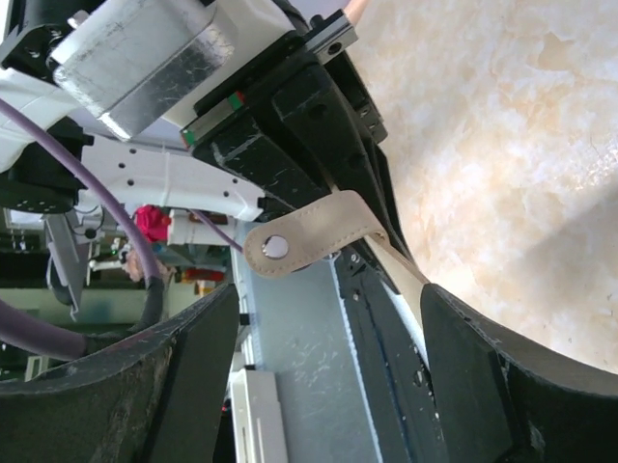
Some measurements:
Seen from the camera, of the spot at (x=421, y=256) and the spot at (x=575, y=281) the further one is the spot at (x=421, y=256).
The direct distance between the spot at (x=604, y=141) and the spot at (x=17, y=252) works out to 5809 millimeters.
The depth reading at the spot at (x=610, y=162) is 288 millimeters.
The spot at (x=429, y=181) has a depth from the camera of 466 millimeters.
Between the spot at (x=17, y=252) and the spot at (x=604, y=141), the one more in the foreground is the spot at (x=604, y=141).
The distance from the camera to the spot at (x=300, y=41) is 156 millimeters.
